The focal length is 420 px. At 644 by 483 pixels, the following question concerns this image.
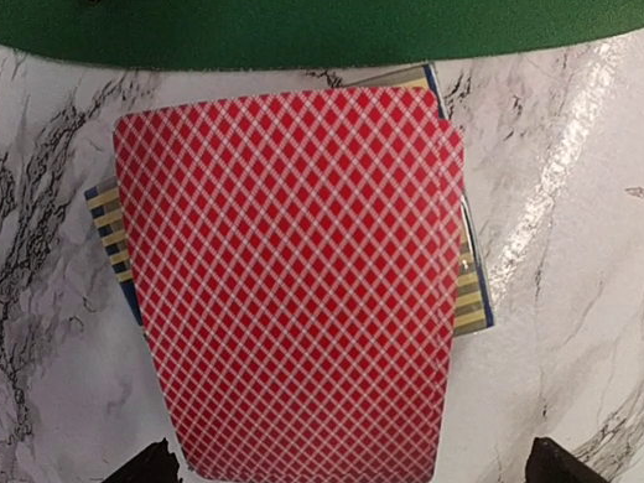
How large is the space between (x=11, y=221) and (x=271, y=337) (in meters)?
0.110

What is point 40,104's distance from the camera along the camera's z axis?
4.32 inches

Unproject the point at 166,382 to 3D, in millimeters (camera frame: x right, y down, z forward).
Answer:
(-36, 32, 88)

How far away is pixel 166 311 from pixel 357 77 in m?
0.073

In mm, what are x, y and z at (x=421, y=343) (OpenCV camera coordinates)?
(20, 21, 82)

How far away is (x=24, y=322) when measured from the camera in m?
0.131

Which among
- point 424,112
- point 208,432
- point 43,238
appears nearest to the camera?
point 424,112

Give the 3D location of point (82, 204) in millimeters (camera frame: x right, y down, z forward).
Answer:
(-76, -12, 117)

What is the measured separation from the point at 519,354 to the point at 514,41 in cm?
9.4

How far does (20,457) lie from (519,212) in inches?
9.53

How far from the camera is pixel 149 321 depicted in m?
0.085

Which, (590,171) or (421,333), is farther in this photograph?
(590,171)

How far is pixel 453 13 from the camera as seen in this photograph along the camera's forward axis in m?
0.095

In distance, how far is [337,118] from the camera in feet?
0.236

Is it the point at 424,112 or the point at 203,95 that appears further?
the point at 203,95

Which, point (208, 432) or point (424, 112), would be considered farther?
point (208, 432)

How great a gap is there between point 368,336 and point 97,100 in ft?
0.334

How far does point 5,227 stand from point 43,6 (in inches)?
3.01

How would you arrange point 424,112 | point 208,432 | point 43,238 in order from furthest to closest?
1. point 43,238
2. point 208,432
3. point 424,112

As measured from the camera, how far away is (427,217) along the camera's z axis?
0.075m

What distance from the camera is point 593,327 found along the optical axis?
116 millimetres

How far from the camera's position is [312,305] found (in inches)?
3.18

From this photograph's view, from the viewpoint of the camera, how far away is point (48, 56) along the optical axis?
4.11 inches
